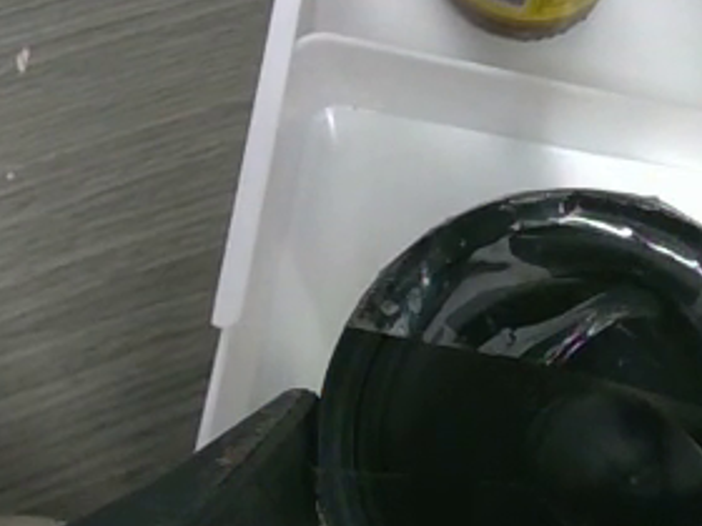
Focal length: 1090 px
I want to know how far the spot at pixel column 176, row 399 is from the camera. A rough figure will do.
26 centimeters

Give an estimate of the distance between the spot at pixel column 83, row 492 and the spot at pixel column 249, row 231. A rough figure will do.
8 centimeters

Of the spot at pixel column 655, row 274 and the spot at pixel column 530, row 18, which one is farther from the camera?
the spot at pixel column 530, row 18

